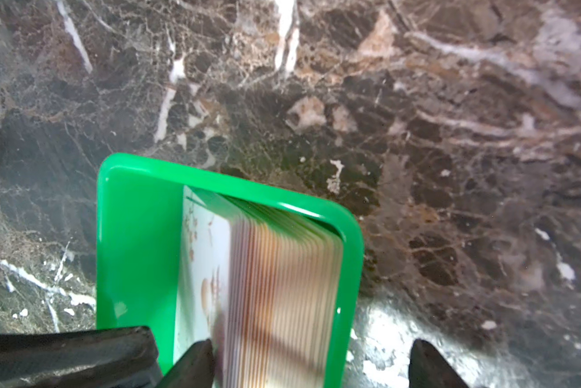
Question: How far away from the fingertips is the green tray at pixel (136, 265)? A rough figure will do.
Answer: approximately 3 inches

